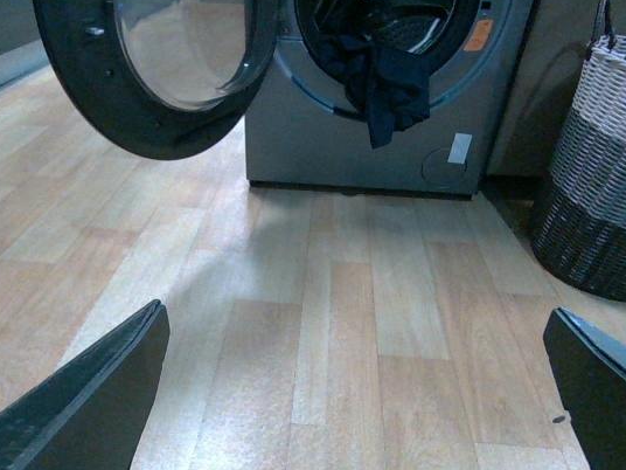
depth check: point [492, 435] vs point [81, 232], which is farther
point [81, 232]

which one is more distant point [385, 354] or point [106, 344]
point [385, 354]

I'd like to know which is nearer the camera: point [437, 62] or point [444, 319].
point [444, 319]

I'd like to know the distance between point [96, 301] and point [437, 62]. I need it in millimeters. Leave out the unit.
854

